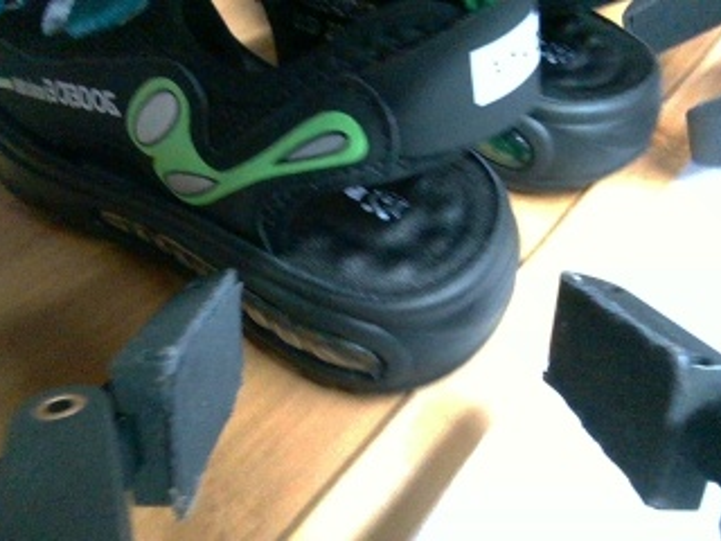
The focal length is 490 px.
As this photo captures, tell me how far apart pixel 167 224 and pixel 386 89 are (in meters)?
0.06

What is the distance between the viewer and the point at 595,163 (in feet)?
0.51

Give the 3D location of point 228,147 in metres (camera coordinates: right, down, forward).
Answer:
(-0.028, -0.026, 0.102)

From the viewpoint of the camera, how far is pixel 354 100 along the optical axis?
0.09 metres

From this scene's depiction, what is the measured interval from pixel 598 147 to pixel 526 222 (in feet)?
0.10

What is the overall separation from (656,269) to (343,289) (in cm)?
11.1

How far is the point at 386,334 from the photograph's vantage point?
0.358 ft

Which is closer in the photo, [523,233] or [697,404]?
[697,404]

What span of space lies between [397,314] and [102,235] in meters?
0.09

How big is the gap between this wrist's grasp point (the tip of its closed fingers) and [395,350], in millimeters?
11

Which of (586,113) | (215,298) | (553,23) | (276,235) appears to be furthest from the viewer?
(553,23)

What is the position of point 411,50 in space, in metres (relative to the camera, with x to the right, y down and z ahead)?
(0.009, -0.038, 0.085)

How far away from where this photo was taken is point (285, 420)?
0.12m

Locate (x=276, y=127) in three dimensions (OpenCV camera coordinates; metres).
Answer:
(-0.017, -0.028, 0.097)

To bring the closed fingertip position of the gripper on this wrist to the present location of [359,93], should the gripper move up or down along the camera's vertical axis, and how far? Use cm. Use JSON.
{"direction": "up", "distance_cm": 4.0}

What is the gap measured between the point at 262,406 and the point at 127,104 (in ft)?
0.25

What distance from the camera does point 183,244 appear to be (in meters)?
0.12

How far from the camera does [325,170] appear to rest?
9.8cm

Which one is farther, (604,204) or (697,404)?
(604,204)

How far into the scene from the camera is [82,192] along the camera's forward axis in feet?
0.40

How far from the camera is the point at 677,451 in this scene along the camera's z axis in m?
0.06

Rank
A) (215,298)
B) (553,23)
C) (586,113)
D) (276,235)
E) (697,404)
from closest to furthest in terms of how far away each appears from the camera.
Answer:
(697,404)
(215,298)
(276,235)
(586,113)
(553,23)

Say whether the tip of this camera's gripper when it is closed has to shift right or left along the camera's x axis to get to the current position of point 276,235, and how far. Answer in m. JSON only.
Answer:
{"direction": "left", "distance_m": 0.027}

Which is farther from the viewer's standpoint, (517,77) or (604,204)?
(604,204)

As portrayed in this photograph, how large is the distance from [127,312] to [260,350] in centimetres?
3.8

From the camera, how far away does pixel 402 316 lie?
0.11 m

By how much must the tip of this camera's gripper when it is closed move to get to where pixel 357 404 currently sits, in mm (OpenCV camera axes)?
(-9, 26, 10)
